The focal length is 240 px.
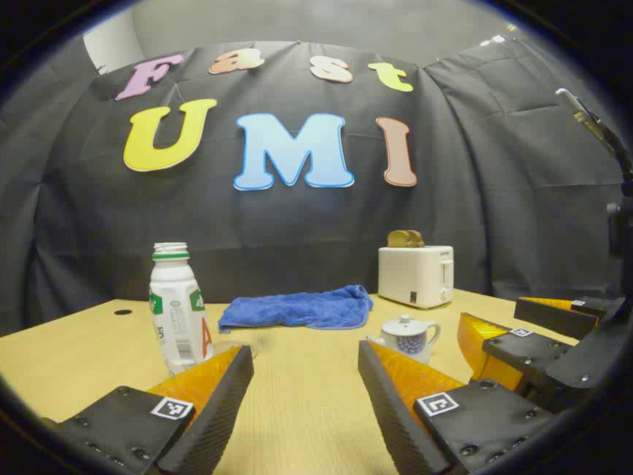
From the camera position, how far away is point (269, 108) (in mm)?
697

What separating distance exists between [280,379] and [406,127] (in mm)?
958

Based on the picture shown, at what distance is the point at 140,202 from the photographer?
62.3cm

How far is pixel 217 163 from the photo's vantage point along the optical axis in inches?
26.19

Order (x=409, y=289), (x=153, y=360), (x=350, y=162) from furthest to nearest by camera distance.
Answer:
(x=350, y=162) → (x=409, y=289) → (x=153, y=360)

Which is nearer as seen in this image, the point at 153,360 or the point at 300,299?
the point at 153,360

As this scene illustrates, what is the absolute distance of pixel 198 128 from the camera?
2.155ft

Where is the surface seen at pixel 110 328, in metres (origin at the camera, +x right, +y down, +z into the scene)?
(-0.462, 0.232, 0.330)

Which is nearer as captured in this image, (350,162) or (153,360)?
(153,360)

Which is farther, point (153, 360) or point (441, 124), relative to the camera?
point (441, 124)

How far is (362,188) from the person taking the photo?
2.347 feet

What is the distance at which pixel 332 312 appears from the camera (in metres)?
0.518

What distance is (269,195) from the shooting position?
67.9cm

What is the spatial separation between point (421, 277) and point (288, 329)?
13.99 inches

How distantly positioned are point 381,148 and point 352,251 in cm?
42.2

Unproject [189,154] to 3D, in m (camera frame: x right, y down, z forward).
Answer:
(-0.415, -0.319, 0.649)

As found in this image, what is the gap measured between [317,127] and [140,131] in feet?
2.271

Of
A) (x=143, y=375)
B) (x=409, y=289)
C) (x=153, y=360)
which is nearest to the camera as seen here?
(x=143, y=375)

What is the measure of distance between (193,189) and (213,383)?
713 millimetres

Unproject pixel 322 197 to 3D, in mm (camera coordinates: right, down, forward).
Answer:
(19, -139, 697)

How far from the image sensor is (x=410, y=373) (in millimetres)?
86

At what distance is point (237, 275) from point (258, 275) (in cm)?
6.8

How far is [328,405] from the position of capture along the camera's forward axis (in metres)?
0.220
